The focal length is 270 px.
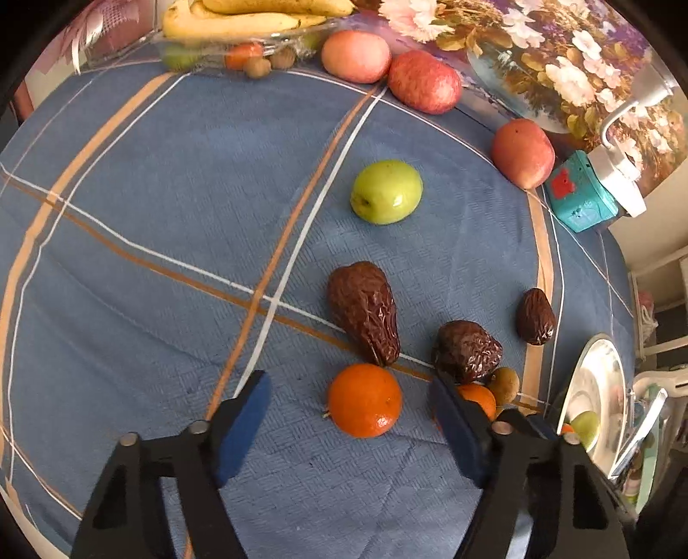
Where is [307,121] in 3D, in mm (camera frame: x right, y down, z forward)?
(-32, -141, 170)

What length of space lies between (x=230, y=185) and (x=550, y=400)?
1.001 ft

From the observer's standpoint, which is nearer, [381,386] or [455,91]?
[381,386]

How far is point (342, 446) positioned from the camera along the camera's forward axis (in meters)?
0.127

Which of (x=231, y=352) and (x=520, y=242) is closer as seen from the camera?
(x=231, y=352)

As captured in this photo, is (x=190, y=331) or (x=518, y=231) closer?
(x=190, y=331)

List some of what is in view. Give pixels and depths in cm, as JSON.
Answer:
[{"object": "dark date", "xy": [366, 312], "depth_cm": 12.1}, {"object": "loose tangerine", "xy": [364, 400], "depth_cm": 11.0}]

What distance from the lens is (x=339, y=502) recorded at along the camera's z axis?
0.117 meters

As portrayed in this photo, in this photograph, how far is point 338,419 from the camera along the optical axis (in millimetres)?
113

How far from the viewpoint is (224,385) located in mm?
118

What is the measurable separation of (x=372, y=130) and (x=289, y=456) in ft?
0.770

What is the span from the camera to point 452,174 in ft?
0.632

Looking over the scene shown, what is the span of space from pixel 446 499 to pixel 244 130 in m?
0.299

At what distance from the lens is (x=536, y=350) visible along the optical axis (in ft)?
0.592

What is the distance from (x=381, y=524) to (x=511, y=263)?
21.4cm

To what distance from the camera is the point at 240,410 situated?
77 mm

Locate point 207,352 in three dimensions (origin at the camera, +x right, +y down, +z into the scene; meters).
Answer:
(-0.071, 0.026, 0.120)

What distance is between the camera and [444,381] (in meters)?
0.101
